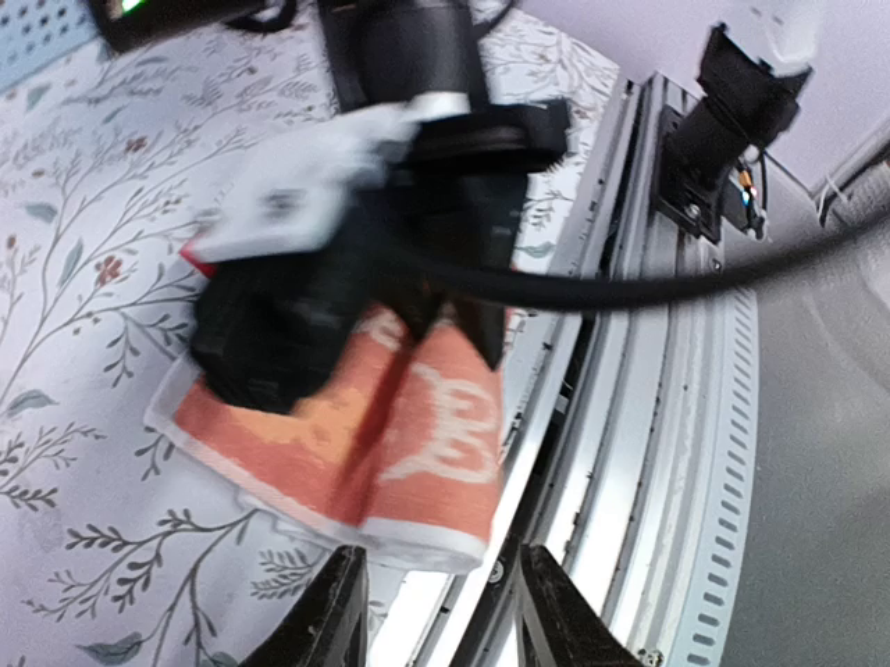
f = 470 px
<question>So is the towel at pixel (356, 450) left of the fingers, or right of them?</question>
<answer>Left.</answer>
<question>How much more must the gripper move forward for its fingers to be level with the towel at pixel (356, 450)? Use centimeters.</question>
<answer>About 7.1 centimeters.</answer>
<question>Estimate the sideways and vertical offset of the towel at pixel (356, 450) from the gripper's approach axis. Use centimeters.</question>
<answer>Left 3.2 centimeters / down 2.7 centimeters.</answer>
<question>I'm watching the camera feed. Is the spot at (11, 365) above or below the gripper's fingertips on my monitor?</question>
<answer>Above.</answer>
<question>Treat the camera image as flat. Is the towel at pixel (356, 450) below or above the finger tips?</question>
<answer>Above.</answer>
